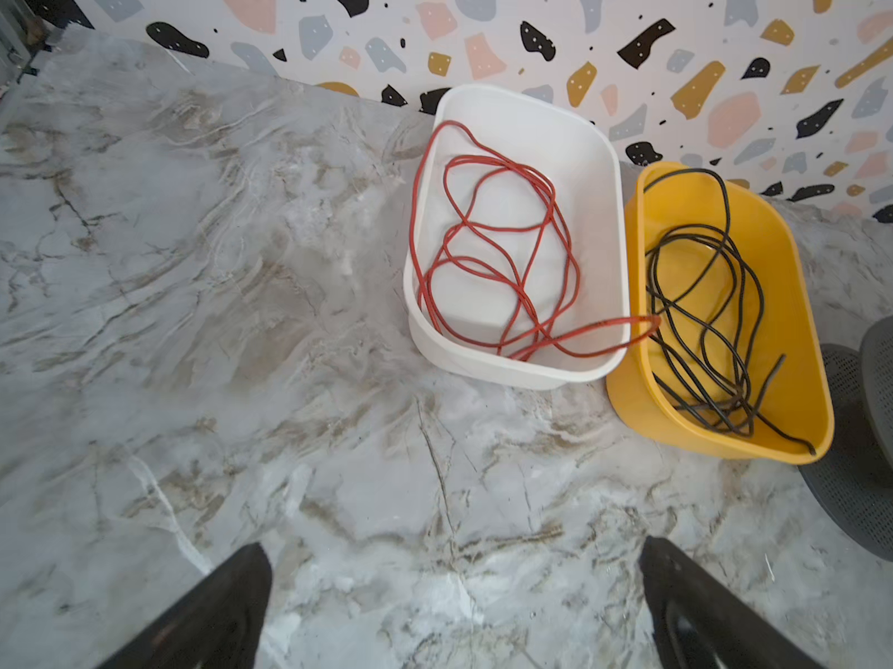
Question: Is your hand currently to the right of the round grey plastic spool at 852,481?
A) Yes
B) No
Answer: B

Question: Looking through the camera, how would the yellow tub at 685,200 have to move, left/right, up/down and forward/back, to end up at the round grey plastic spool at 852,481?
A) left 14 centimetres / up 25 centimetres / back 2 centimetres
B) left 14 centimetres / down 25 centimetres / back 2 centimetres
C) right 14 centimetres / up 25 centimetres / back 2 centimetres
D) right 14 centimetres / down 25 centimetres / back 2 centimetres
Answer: D

